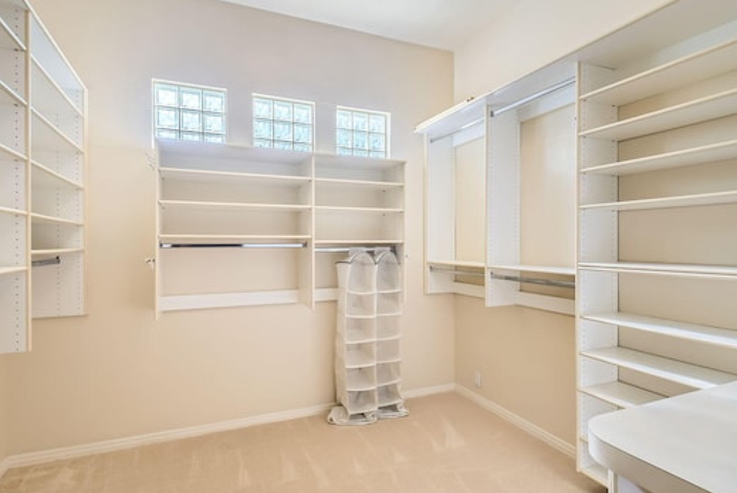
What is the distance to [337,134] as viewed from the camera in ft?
11.1

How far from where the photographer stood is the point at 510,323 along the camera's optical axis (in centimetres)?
315

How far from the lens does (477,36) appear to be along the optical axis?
3.49 m

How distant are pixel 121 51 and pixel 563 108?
3.08 metres

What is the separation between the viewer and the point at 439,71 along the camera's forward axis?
375 cm

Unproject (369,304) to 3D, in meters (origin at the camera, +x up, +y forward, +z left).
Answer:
(-0.47, 3.15, -0.01)

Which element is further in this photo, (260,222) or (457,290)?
(457,290)

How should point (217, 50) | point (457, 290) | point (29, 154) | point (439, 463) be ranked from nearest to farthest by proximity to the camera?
point (29, 154) < point (439, 463) < point (217, 50) < point (457, 290)

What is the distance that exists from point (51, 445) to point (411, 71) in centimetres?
398

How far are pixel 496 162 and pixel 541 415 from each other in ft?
6.12

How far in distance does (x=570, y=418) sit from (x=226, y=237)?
2.72 m

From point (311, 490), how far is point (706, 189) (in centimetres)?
261

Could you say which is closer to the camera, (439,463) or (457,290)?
(439,463)

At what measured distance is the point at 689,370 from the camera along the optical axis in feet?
6.23

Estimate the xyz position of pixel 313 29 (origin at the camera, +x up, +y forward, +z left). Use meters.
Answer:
(1.79, 3.24, 0.46)

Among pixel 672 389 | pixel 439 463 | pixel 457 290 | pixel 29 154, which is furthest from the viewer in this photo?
pixel 457 290

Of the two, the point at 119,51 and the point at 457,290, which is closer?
the point at 119,51

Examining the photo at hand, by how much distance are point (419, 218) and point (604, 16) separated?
1932mm

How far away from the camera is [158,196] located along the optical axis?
248 cm

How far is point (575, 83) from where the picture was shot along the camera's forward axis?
2.21 metres

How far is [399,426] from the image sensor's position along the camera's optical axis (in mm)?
3020

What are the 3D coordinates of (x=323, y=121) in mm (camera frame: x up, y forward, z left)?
(1051, 3299, 385)

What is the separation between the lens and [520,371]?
3.05 metres
